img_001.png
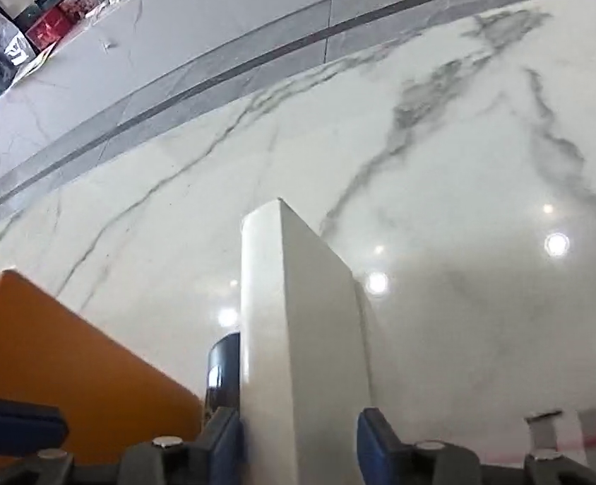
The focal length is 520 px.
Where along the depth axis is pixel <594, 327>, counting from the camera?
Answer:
about 17.5 centimetres
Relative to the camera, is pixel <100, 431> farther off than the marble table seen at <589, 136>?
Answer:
no
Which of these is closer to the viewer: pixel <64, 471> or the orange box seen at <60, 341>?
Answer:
pixel <64, 471>
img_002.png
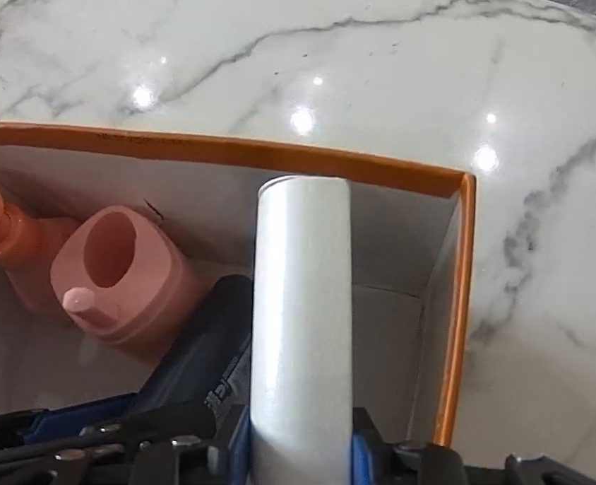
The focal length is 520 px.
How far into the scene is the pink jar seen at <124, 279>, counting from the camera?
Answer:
about 20.3 centimetres
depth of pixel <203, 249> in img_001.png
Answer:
about 32.2 centimetres
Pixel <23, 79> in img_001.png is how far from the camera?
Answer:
about 174.6 centimetres
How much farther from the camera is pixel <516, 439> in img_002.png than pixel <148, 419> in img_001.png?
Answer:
3.3 centimetres
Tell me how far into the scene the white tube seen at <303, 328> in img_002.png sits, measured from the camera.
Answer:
about 12.2 centimetres
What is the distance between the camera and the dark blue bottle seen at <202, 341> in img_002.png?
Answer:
about 20.1 centimetres
